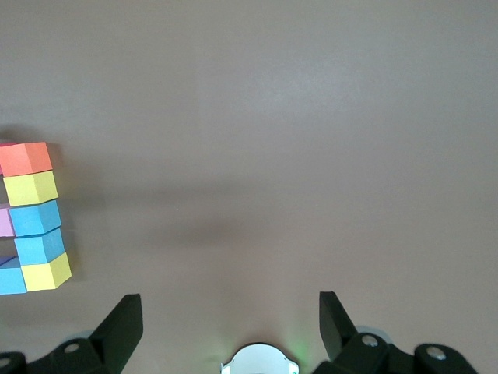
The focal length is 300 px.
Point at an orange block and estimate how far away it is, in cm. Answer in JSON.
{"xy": [23, 159], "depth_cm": 59.0}
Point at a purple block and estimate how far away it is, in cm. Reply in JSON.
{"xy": [5, 224], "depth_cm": 61.4}
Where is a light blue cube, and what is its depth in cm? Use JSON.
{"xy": [33, 220], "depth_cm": 61.3}
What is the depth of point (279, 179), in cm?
64.9
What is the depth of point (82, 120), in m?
0.63
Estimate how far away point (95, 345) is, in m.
0.11
